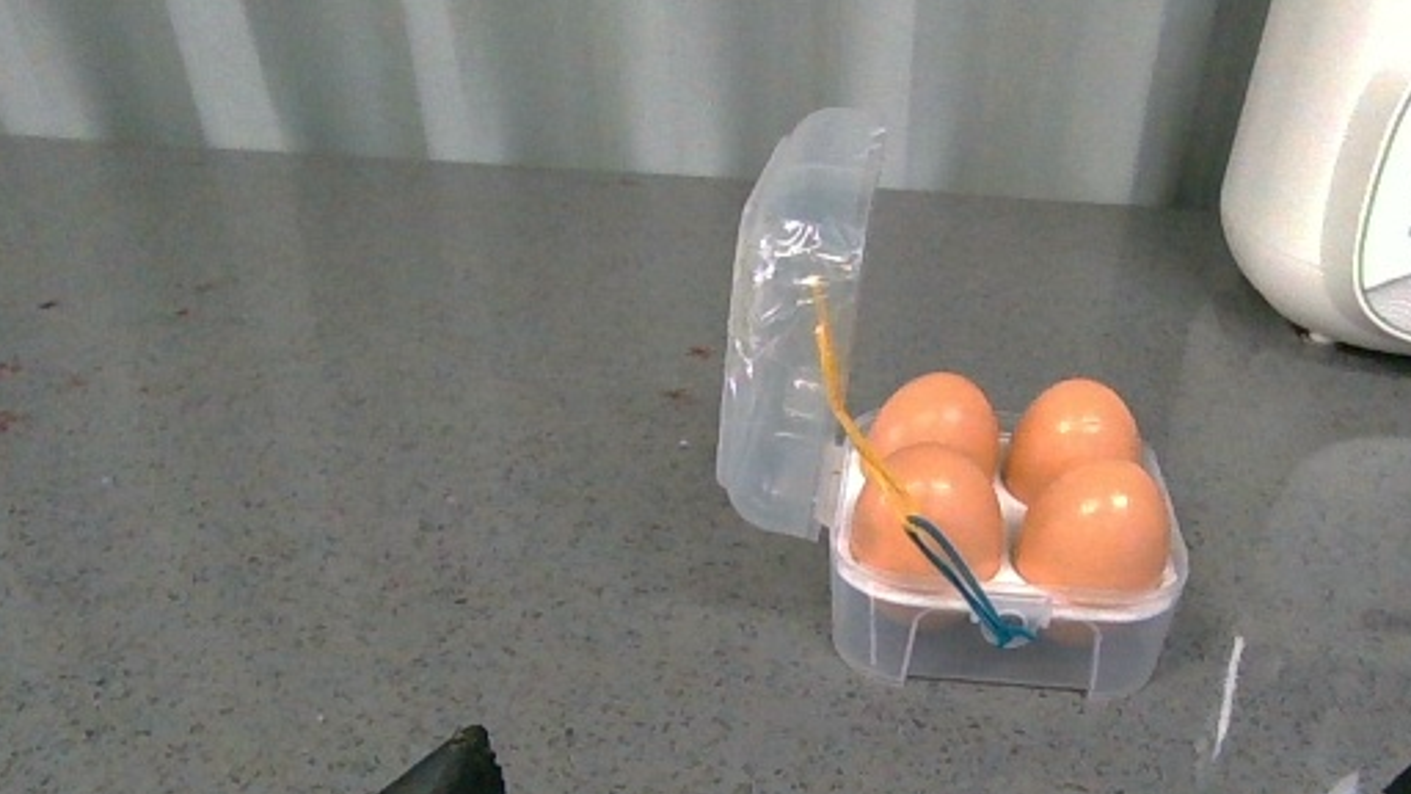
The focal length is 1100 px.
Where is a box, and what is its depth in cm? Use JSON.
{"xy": [786, 467], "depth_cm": 29.3}
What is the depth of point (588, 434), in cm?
43.2
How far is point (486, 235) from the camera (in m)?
0.63
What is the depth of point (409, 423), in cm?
43.3
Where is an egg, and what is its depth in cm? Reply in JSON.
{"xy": [1081, 423], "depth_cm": 33.1}
